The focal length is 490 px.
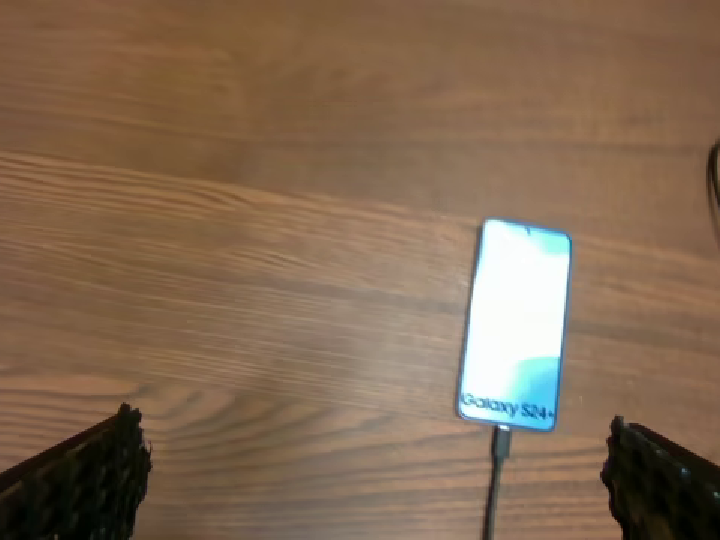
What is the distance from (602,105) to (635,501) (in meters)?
0.43

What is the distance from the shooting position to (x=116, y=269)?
1.248 ft

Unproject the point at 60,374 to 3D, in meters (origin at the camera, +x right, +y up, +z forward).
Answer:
(-0.217, -0.076, 0.362)

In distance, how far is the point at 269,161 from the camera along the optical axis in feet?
1.33

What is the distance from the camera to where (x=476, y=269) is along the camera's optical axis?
0.39 m

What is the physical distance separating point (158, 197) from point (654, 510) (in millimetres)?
391

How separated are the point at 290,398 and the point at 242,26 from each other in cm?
32.2

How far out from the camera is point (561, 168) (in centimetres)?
41.3

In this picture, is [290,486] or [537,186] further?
[537,186]

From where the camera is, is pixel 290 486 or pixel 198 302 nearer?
pixel 290 486

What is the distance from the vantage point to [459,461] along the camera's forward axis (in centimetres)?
35.7

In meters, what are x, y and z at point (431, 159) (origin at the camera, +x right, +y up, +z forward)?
(0.061, 0.093, 0.410)

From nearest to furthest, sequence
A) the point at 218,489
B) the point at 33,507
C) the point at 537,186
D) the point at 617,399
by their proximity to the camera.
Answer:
1. the point at 33,507
2. the point at 218,489
3. the point at 617,399
4. the point at 537,186

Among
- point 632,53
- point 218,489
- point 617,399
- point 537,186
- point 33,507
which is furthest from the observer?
point 632,53

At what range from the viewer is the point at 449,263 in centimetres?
39.1

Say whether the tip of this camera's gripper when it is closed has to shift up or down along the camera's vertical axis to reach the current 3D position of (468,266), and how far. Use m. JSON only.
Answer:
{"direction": "up", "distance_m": 0.037}

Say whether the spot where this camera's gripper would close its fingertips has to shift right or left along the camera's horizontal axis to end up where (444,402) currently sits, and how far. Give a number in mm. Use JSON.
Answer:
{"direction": "right", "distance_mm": 61}

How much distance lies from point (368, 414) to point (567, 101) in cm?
32.3

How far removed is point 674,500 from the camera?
74mm

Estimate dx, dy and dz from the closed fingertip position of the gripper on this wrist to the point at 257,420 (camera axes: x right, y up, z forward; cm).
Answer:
(-7.8, -7.6, 26.4)

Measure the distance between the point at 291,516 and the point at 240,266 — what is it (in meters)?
0.19

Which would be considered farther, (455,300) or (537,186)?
(537,186)

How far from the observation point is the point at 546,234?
15.28 inches

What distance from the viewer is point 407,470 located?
1.163 feet

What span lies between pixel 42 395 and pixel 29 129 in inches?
8.38

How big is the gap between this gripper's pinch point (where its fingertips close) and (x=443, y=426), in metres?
0.29

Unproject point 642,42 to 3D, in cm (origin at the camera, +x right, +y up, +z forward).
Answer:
(26.8, 21.5, 44.6)
